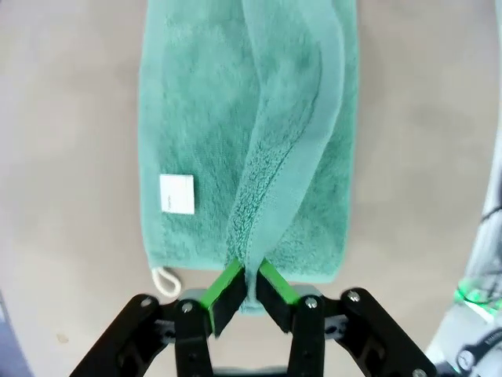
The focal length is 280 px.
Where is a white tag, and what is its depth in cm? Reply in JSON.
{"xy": [176, 194], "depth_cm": 23.8}
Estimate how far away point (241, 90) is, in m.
0.219
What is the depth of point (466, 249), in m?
0.268
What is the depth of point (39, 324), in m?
0.272
